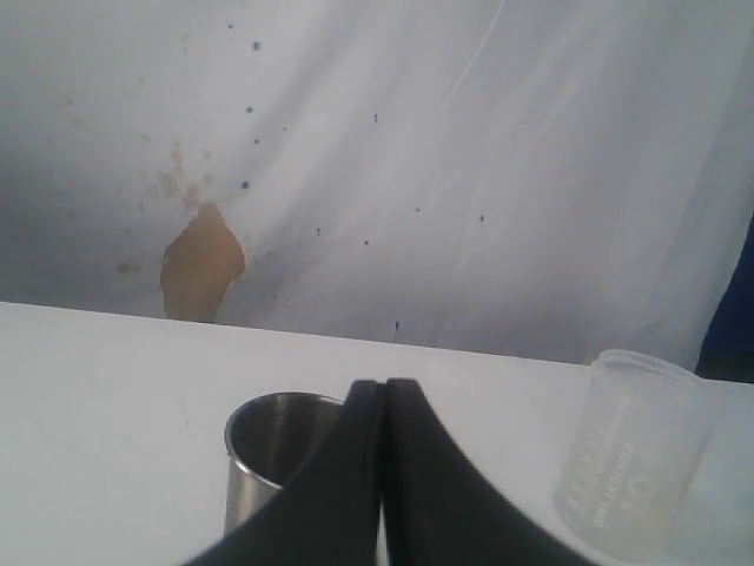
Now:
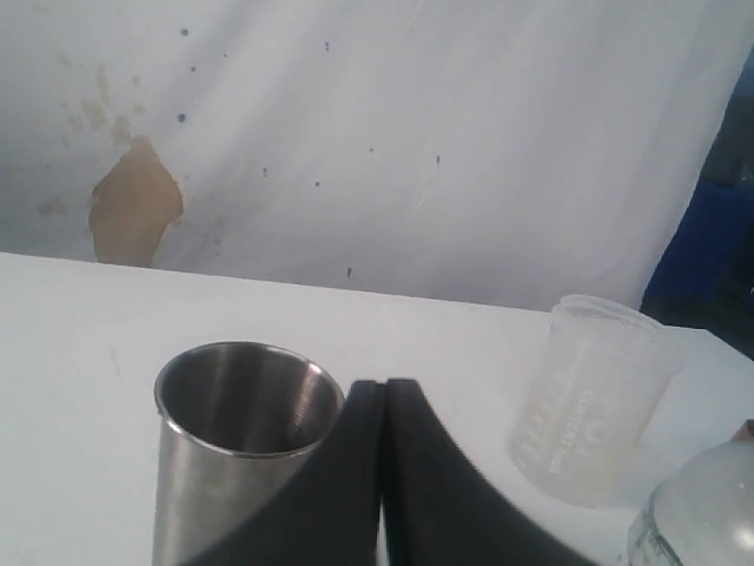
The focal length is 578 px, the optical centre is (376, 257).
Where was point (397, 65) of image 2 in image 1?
[441, 131]
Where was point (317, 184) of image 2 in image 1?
[366, 243]
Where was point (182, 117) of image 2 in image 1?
[245, 184]
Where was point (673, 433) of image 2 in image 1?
[727, 491]
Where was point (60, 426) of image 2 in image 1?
[137, 468]
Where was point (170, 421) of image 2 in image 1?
[238, 462]
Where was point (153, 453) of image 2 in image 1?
[218, 495]
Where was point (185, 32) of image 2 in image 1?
[250, 109]
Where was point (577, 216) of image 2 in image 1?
[624, 270]
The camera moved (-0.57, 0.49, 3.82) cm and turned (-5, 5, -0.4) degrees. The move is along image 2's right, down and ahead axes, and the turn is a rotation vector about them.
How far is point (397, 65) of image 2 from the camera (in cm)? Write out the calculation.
In image 1: (441, 131)
Lens distortion: small
With the camera's turn undone = (441, 131) rotated by (5, -5, 0.4) degrees = (392, 78)
Parallax in y = 78 - 65 = 13 px
Pixels from centre = 78 - 257 = -179 px
Depth = (focal length × move down - pixels from centre × move ahead) / parallax = (578 × 0.49 - (-179) × 3.82) / 13 = (283.22 - (-683.78)) / 13 = 967 / 13 = 74.4 cm
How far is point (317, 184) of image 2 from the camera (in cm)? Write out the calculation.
In image 1: (366, 243)
Lens distortion: small
With the camera's turn undone = (366, 243) rotated by (5, -5, 0.4) degrees = (315, 192)
Parallax in y = 192 - 184 = 8 px, too small to triangulate
Estimated depth ≈ 77.3 cm
